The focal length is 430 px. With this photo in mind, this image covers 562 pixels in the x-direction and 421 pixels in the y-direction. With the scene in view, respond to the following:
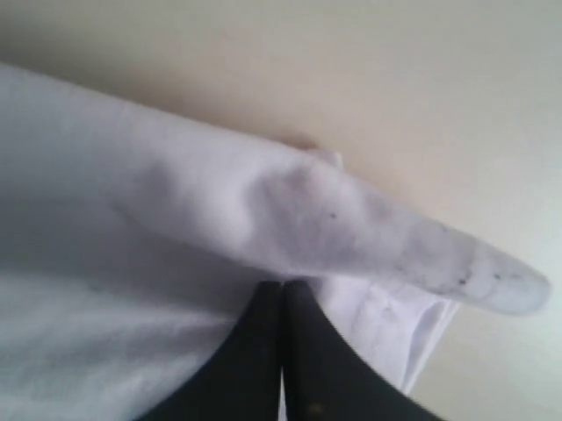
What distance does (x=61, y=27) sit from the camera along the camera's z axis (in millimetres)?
104

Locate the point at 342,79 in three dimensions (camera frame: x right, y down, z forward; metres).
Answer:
(0.017, -0.030, 0.115)

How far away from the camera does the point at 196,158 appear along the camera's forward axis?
0.106m

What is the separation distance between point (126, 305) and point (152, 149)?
0.042m

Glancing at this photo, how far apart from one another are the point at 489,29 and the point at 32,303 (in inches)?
5.36

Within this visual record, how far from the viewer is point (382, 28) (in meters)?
0.112

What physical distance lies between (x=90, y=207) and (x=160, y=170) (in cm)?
2.0

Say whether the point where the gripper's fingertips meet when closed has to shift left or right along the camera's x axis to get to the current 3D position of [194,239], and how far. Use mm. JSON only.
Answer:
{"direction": "left", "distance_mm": 23}

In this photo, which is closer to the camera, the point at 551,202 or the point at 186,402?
the point at 186,402

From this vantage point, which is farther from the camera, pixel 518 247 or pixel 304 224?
pixel 518 247

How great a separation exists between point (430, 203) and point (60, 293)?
10.4cm

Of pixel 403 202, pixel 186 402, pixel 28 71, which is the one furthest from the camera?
pixel 403 202

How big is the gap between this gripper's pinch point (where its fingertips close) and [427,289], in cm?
4.2

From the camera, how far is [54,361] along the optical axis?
0.366 feet

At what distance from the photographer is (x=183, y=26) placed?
0.350ft

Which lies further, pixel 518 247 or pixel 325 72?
pixel 518 247

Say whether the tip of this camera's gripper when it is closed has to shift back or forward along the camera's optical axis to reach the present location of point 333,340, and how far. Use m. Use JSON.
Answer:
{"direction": "back", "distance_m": 0.035}

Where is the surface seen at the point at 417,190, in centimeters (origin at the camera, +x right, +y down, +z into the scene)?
(4.0, -0.1, 12.7)

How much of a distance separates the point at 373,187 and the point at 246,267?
0.139 feet

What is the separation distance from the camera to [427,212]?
12.9cm

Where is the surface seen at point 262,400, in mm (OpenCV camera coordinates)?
(-3, 31, 66)

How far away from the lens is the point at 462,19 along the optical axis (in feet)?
0.371

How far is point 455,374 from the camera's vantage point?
14.9 cm

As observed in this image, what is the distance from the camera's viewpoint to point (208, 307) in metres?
0.117

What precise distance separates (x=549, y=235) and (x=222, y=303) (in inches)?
4.04

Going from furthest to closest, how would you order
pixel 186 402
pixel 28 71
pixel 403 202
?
pixel 403 202, pixel 28 71, pixel 186 402

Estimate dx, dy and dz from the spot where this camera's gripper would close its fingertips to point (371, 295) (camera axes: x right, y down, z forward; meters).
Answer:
(0.025, -0.004, 0.007)
